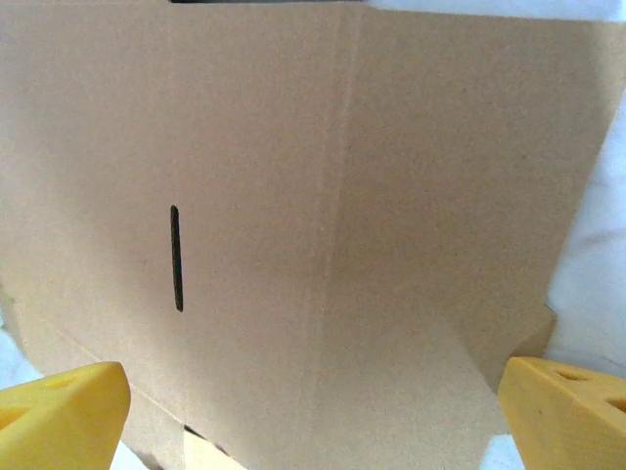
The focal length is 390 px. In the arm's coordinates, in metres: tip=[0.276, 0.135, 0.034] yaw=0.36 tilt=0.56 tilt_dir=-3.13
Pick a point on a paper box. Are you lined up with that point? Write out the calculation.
Paper box: pixel (342, 195)
Going straight down, the gripper lands at: (356, 336)
Gap right in the image ≈ -0.004 m
Gap up in the image ≈ 0.041 m
Image right, in the arm's axes = (cos(yaw), sin(yaw)) = (cos(0.36), sin(0.36)) = (0.936, 0.352)
Image up, in the arm's axes = (-sin(yaw), cos(yaw)) = (-0.352, 0.936)
Move = gap right × image right + gap up × image up = -0.004 × (0.936, 0.352) + 0.041 × (-0.352, 0.936) = (-0.018, 0.037) m
Goal = tip + move = (0.276, 0.135) + (-0.018, 0.037) = (0.258, 0.172) m
Distance to move = √((-0.018)² + 0.037²) = 0.041 m
Lined up (within 0.02 m)? 0.041 ≥ 0.02, so no
